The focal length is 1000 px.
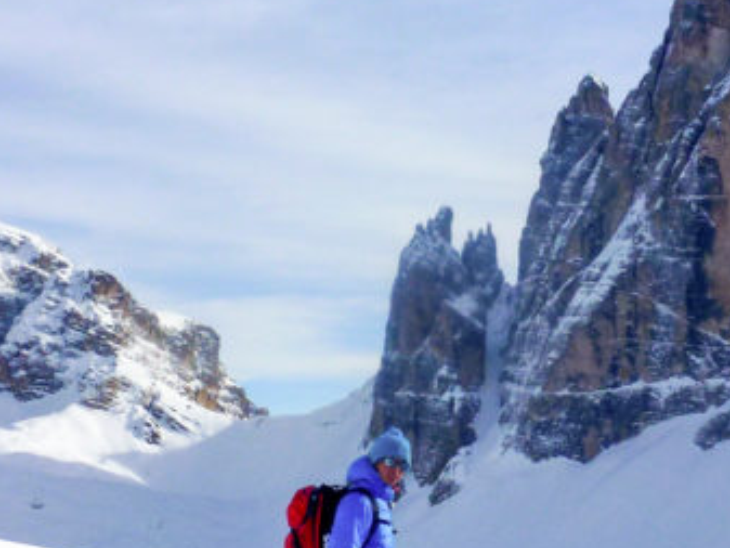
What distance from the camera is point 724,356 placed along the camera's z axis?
75.5 metres

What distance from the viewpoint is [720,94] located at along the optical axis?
78.8 m

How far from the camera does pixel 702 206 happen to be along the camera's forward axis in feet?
254

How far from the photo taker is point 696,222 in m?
77.5

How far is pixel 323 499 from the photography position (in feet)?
25.6

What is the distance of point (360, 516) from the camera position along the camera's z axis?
7476 millimetres

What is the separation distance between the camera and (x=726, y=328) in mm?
75875
